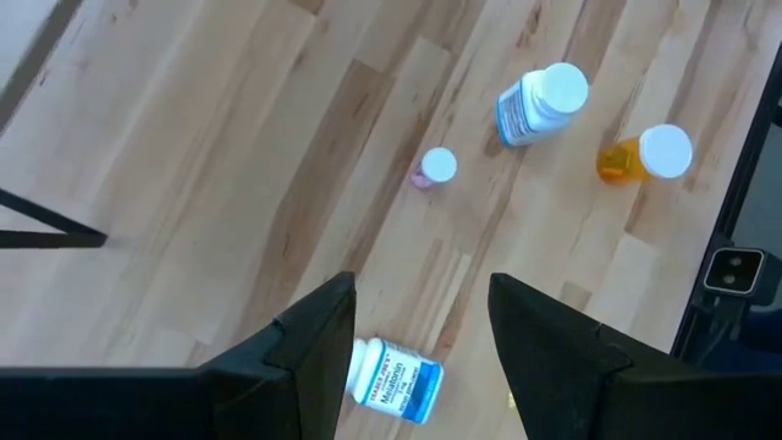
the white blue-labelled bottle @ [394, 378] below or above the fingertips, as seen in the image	below
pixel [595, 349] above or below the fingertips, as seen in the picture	below
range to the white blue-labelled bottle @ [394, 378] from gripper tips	22 cm
